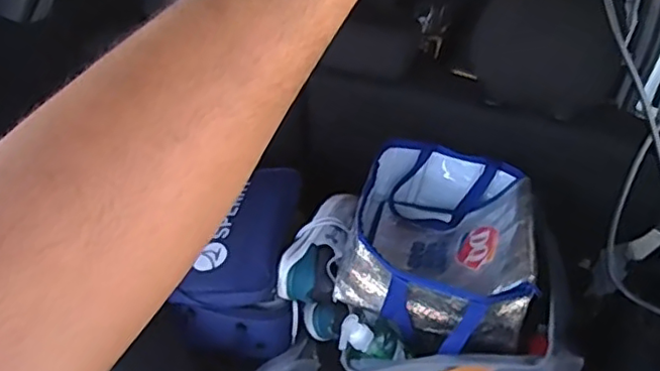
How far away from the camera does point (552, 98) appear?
1.066 metres

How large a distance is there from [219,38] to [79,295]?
0.107 m

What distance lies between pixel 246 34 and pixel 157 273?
9.7cm

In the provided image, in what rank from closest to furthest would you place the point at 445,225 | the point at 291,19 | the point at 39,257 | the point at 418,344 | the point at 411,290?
1. the point at 39,257
2. the point at 291,19
3. the point at 411,290
4. the point at 418,344
5. the point at 445,225

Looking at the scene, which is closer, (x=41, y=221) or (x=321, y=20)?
(x=41, y=221)

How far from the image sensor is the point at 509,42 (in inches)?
41.55

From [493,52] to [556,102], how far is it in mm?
134

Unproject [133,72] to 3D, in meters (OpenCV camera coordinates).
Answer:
(-0.073, -0.042, 0.224)

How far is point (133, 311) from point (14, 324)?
1.67 inches

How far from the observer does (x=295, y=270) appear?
1.046 meters

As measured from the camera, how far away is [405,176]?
1168 mm

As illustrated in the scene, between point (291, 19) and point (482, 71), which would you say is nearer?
point (291, 19)

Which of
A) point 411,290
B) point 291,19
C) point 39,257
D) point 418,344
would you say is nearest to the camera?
point 39,257

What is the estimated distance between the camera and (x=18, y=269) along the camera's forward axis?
0.197 metres

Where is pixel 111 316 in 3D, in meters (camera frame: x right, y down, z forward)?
(-0.078, 0.047, 0.220)

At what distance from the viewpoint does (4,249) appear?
0.196 meters

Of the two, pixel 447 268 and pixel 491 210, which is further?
pixel 491 210

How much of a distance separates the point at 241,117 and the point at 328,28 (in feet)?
0.201

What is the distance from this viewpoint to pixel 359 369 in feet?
3.055

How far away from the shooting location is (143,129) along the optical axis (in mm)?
216

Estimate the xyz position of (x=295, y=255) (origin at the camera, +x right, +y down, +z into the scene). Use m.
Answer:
(-0.060, 0.118, 1.055)

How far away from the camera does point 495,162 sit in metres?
1.146

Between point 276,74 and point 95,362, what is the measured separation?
129 millimetres
